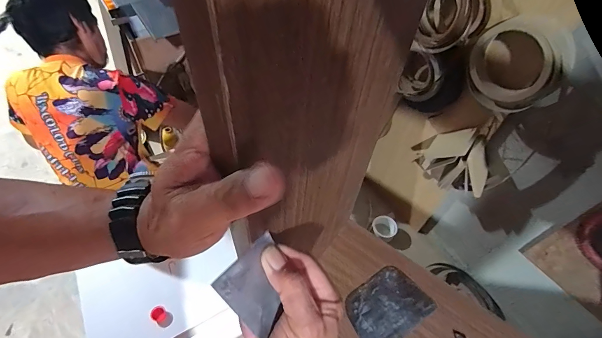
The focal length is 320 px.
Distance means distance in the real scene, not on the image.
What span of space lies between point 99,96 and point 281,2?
91.9 centimetres

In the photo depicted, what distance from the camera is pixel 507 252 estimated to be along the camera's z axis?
45.62 inches

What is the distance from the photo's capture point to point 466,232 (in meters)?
1.289

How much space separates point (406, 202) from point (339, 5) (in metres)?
1.410

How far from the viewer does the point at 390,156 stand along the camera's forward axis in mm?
1395

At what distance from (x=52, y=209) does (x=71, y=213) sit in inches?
0.66

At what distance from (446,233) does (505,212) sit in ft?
1.038

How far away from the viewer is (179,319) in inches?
40.05

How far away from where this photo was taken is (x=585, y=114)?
795 millimetres

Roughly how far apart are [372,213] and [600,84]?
3.284ft

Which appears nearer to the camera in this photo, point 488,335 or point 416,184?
point 488,335

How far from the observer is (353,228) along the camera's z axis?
60.9cm

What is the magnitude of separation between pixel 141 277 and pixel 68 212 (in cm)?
101.6

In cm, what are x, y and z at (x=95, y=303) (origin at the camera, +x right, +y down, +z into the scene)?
(-68.6, 44.9, 104.0)

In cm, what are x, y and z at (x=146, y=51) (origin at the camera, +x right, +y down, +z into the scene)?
(-67.8, -51.4, 137.0)

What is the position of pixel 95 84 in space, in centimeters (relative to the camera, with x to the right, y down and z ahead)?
(-56.7, -23.4, 85.9)

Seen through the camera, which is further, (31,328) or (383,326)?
(31,328)

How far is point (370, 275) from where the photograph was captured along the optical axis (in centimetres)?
55.3

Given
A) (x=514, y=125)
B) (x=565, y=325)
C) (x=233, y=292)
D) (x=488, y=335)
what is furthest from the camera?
(x=565, y=325)

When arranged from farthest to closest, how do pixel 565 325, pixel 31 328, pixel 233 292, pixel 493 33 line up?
1. pixel 31 328
2. pixel 565 325
3. pixel 493 33
4. pixel 233 292

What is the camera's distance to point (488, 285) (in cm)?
129.6

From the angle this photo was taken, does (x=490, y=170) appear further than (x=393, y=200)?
No

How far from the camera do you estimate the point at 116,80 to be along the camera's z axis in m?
0.877
